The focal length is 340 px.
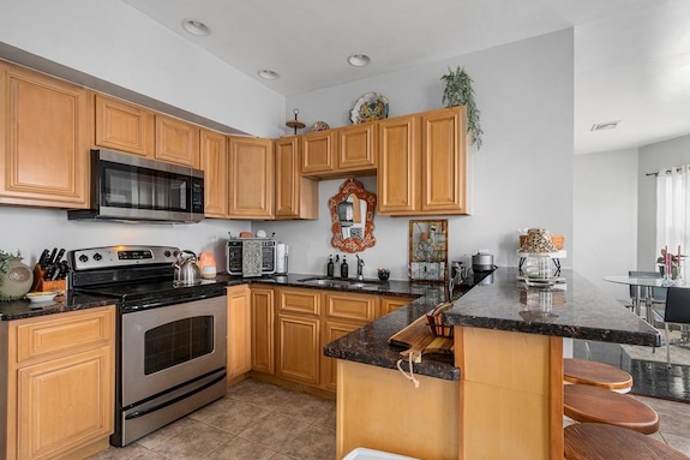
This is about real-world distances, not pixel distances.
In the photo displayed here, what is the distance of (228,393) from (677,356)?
15.1 ft

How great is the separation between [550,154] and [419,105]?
115cm

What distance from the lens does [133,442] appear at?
2.15 meters

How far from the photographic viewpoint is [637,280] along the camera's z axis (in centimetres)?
351

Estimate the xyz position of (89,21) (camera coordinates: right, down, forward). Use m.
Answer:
(-1.59, -1.30, 2.18)

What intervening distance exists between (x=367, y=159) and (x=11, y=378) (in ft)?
8.41

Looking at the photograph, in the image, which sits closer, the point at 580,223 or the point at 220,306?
the point at 220,306

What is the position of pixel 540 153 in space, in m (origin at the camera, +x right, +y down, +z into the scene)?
(1.49, -0.58, 2.56)

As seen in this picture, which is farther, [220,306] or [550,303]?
[220,306]

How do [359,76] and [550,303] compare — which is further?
[359,76]

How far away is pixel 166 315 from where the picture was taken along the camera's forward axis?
229cm

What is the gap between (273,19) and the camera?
8.08 feet

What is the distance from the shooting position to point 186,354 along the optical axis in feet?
8.00

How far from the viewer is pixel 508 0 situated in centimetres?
220

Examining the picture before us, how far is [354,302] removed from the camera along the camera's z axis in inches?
103

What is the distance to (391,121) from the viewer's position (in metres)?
2.79

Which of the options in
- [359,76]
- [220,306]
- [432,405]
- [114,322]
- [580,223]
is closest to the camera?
[432,405]

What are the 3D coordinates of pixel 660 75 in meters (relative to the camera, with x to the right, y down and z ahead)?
(2.95, -1.44, 3.13)

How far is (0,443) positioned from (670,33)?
492 centimetres

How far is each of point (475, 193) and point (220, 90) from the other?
7.84 feet

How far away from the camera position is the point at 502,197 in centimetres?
270

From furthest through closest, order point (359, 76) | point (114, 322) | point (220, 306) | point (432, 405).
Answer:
point (359, 76) > point (220, 306) > point (114, 322) > point (432, 405)

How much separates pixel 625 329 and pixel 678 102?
4585 mm
